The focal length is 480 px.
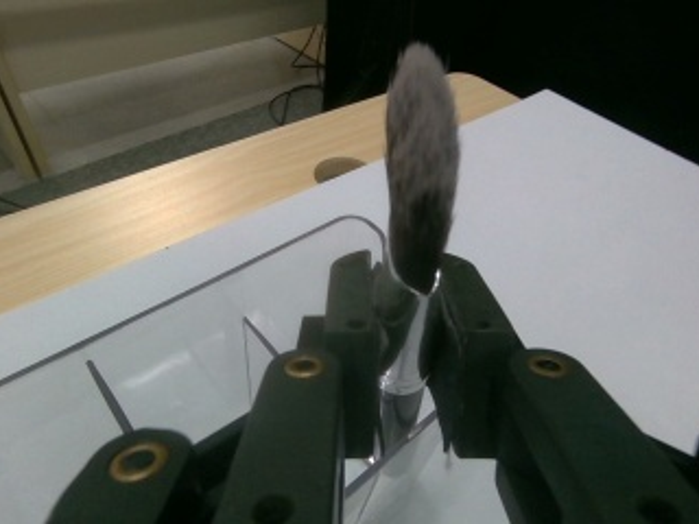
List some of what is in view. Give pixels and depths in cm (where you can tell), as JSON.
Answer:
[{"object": "clear box", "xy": [219, 317]}, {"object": "brush", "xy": [422, 182], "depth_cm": 6.5}]

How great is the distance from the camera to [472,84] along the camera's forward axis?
1.661 ft

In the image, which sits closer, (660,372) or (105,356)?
(105,356)

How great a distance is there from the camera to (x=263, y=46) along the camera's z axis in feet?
6.555

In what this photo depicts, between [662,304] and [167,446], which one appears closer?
[167,446]

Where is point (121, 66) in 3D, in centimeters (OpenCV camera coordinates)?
(-60.8, -52.2, 126.4)

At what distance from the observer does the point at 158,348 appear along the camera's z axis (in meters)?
0.122

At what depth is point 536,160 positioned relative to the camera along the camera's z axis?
375 mm

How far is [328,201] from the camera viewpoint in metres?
0.310

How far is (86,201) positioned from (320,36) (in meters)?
1.839

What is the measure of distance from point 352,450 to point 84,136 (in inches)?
64.79

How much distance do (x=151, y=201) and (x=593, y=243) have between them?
0.975 feet

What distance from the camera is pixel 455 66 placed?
1197mm

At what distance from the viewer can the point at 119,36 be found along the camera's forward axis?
1.213m

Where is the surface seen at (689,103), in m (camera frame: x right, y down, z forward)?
(0.562, -0.262, 0.771)

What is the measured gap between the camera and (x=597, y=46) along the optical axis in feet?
2.842

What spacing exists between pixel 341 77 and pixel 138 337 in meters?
1.351

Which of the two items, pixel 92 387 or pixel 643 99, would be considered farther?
pixel 643 99
